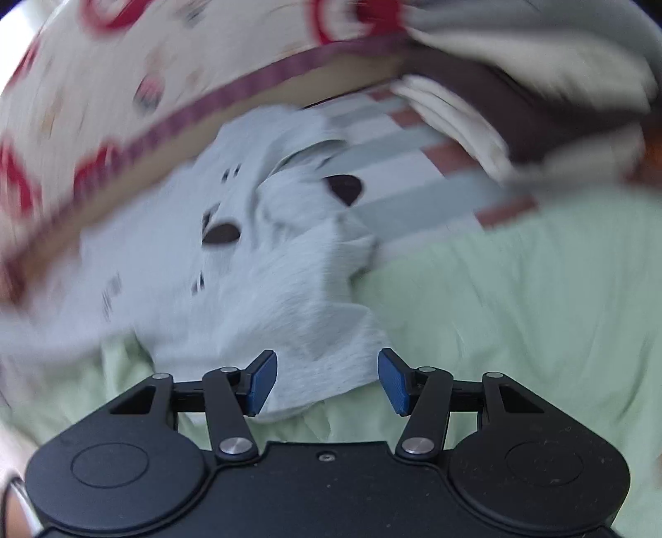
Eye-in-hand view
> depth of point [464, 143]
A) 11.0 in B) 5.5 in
A)
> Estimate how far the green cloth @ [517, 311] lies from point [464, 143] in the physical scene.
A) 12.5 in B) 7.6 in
B)
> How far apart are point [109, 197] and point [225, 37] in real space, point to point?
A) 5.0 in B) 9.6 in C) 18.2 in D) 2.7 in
C)
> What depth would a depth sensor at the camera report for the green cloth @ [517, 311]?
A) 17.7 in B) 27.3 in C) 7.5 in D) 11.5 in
C)
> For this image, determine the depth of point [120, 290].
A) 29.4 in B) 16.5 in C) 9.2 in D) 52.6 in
B)
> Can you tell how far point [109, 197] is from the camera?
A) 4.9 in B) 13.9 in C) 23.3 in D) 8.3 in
C)
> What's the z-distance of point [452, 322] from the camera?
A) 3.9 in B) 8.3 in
B)
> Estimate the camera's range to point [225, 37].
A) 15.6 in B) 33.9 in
A)
